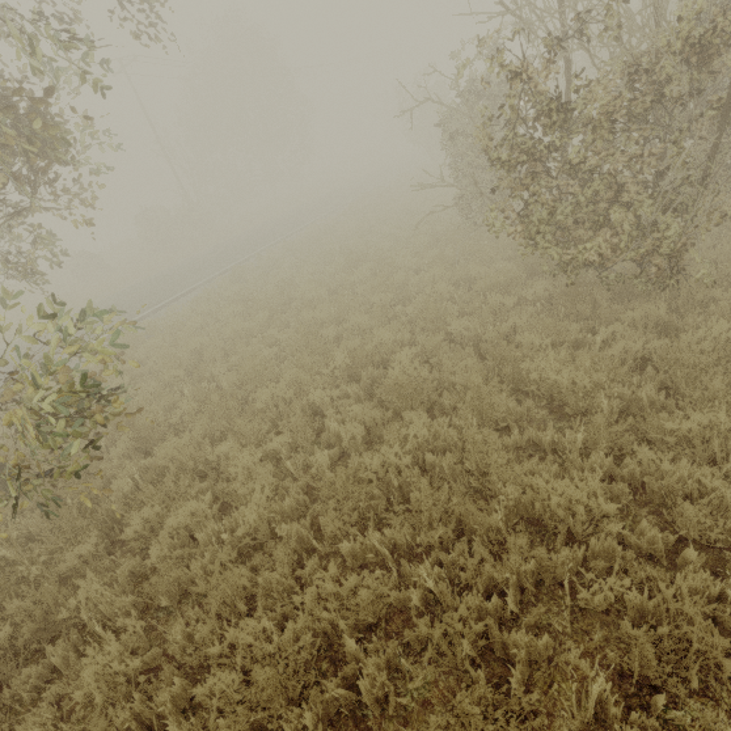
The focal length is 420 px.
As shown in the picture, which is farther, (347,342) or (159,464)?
(347,342)

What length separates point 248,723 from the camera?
9.30 feet

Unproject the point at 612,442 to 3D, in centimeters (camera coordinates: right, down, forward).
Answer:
(264, 83, 455)

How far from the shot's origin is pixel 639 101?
5324 mm

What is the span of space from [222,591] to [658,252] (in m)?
6.72

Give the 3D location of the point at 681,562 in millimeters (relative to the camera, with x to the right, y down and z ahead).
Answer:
(2492, 1559, 3326)

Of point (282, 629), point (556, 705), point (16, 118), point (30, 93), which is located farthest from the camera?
point (30, 93)

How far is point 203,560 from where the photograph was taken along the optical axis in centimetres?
436

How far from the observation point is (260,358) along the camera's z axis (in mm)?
8348

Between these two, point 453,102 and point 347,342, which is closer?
point 347,342

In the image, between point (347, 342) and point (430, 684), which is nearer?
point (430, 684)

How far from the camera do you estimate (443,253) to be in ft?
35.8

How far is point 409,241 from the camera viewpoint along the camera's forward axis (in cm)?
1440

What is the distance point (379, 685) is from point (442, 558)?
1.13 m

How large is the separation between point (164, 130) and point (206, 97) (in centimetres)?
566

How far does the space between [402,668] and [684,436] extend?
3444 mm

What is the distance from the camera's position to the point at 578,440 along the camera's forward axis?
4.45m

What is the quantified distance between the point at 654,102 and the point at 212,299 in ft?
39.4

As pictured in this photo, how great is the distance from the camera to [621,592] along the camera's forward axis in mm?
3341

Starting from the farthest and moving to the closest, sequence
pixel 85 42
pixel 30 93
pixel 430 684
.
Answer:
1. pixel 30 93
2. pixel 85 42
3. pixel 430 684

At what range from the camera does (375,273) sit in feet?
39.6
